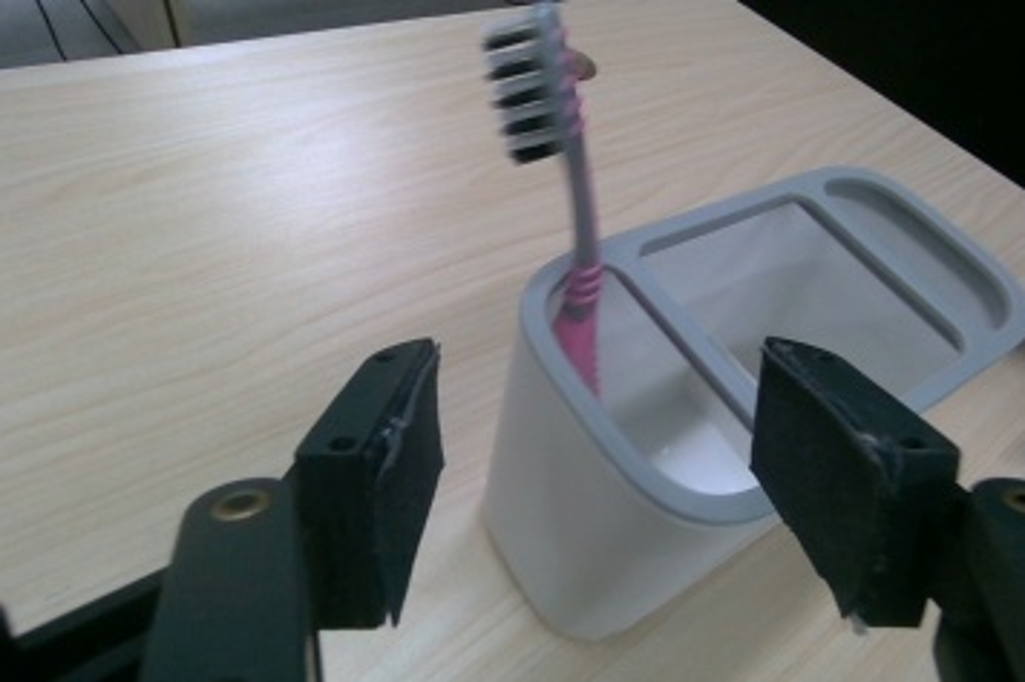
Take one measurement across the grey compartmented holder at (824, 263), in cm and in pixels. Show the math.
Real span ≈ 17.7 cm
Edge pixels: (486, 523), (922, 202)
Apparent span = √((922 − 486)² + (523 − 202)²) = 541 px
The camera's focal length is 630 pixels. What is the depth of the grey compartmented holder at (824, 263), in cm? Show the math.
Distance = focal length × real span ÷ apparent span = 630 × 17.7 ÷ 541 = 20.6 cm
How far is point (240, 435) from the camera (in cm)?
23.1
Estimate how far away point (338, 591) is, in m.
0.075
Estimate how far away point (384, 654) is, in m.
0.196
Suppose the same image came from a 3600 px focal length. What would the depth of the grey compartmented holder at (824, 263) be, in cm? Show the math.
Distance = focal length × real span ÷ apparent span = 3600 × 17.7 ÷ 541 = 117.8 cm
